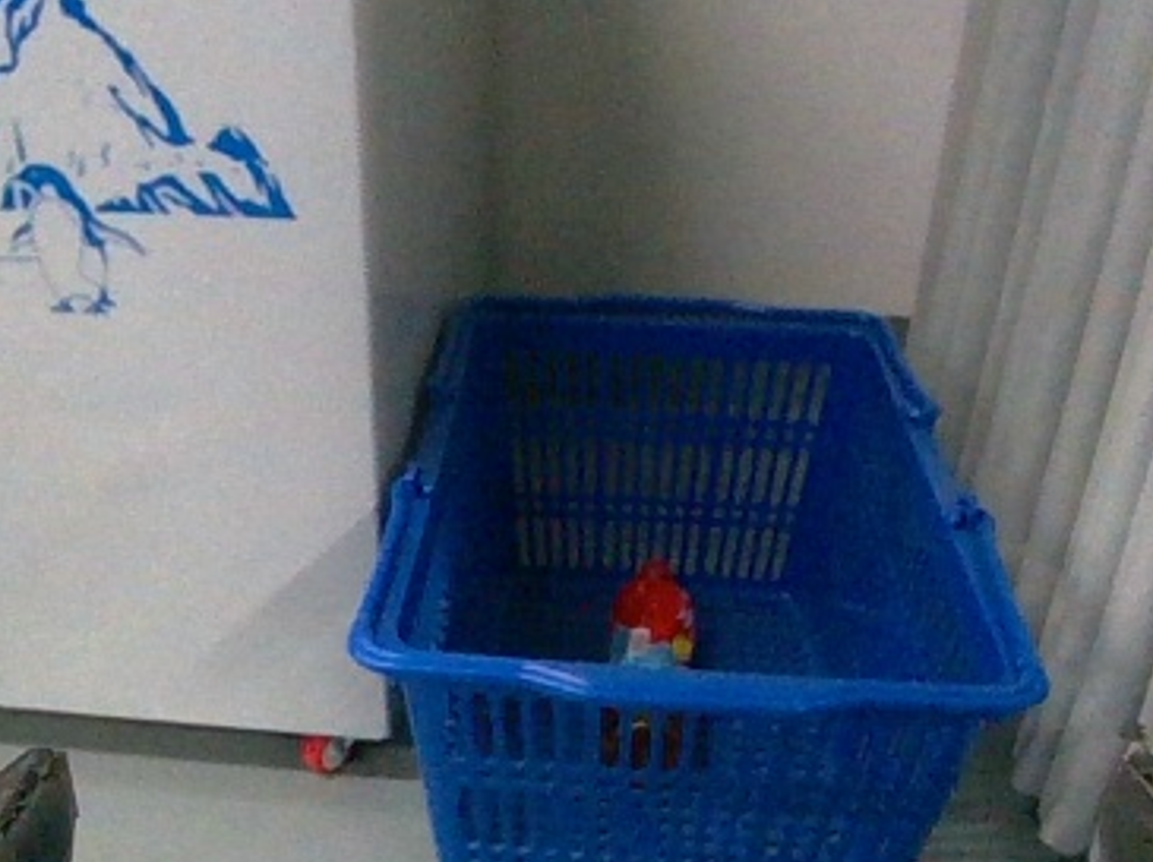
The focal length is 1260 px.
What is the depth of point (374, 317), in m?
0.71
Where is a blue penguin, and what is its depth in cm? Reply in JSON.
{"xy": [64, 232], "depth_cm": 68.3}
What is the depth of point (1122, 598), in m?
0.74
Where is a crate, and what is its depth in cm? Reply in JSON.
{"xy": [737, 803], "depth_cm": 70.1}
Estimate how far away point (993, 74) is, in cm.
91.5
